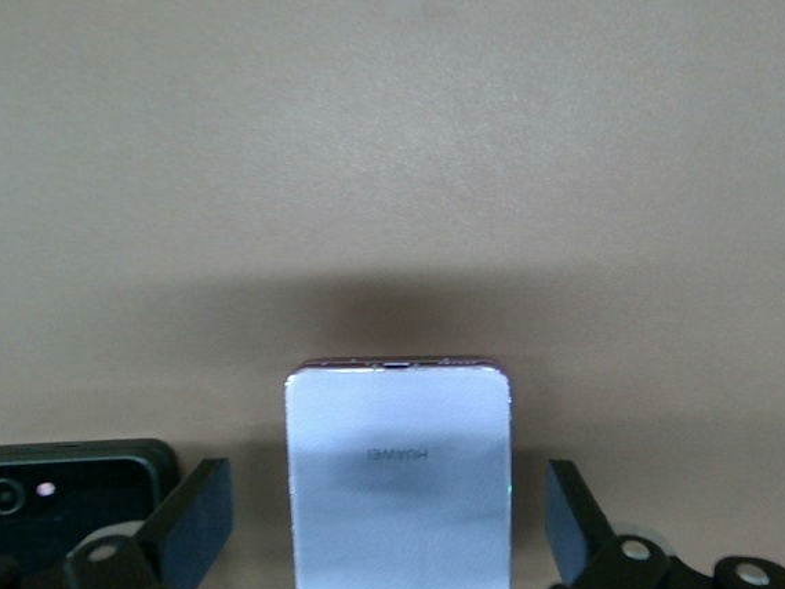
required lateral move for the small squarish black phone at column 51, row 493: left
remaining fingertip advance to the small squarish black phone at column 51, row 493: 1 centimeter
